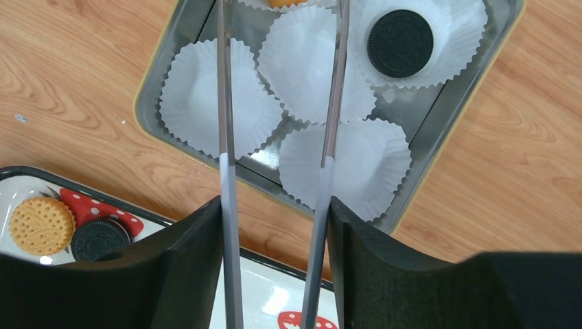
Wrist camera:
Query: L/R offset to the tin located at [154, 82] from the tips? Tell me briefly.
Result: 7.8 centimetres to the left.
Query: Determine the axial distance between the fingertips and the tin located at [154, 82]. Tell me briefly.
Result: Something like 7.6 centimetres.
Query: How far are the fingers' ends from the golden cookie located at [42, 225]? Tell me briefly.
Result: Estimated at 20.9 centimetres.
